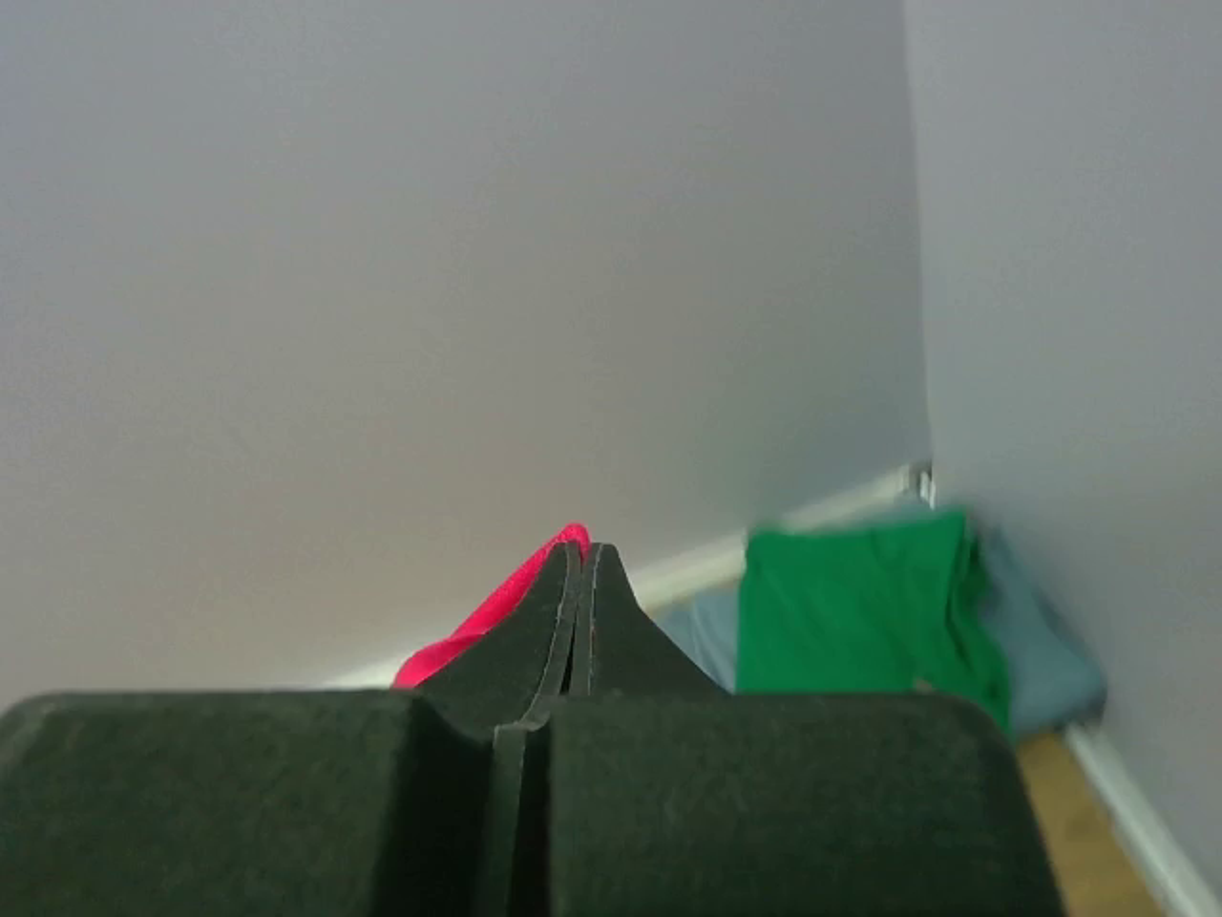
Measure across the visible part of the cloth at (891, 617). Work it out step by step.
True size: about 18.4 cm
Opposite edges: (741, 613), (977, 620)
Size in the image = sqrt((977 - 741)^2 + (620 - 613)^2) = 236 px
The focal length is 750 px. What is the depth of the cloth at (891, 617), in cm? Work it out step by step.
Depth = focal length * true size / size in the image = 750 * 18.4 / 236 = 58.5 cm
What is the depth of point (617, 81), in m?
0.454
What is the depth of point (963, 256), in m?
0.514
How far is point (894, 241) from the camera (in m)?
0.568
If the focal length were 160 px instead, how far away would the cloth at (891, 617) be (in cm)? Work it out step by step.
Depth = focal length * true size / size in the image = 160 * 18.4 / 236 = 12.5 cm
